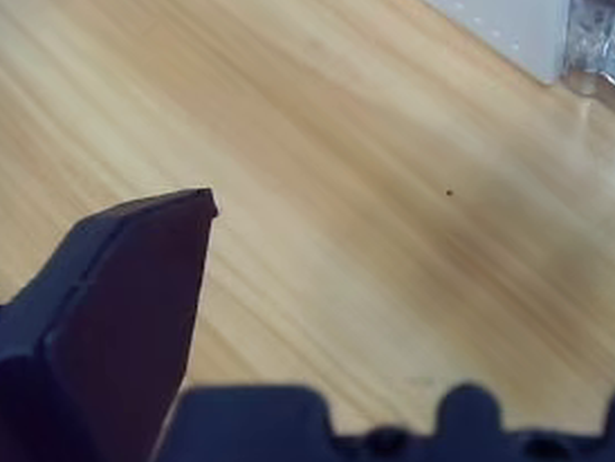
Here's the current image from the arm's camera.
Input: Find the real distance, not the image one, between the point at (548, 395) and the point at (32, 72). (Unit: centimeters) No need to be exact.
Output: Approximately 33 cm
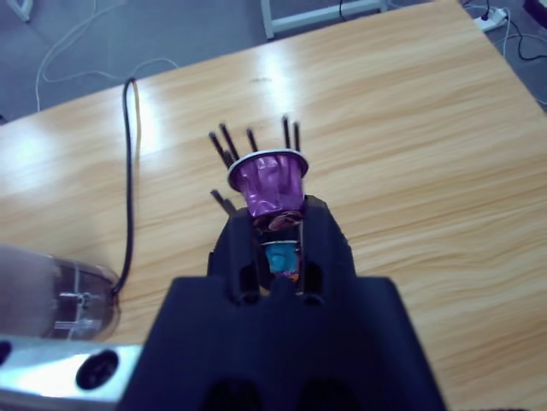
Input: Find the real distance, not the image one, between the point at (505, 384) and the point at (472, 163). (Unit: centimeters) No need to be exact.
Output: Approximately 25 cm
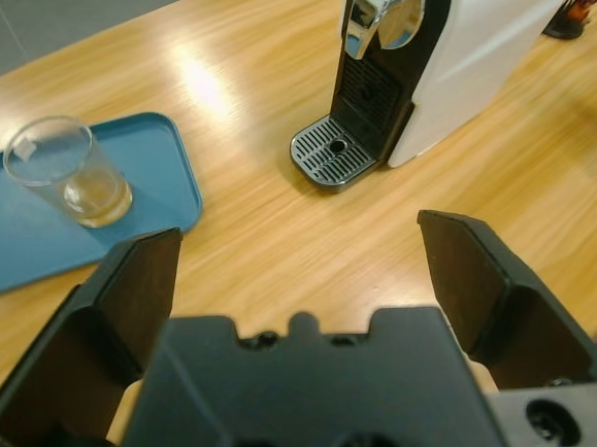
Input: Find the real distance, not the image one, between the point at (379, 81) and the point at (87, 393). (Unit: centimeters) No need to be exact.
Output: Approximately 30 cm
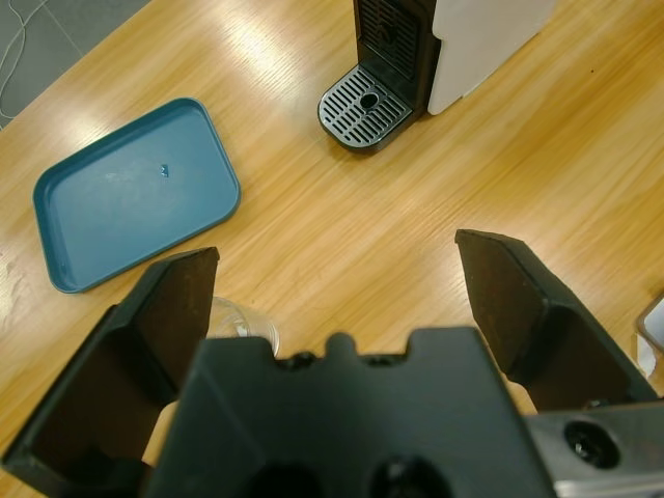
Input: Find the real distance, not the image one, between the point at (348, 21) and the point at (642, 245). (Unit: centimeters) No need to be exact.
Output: Approximately 40 cm
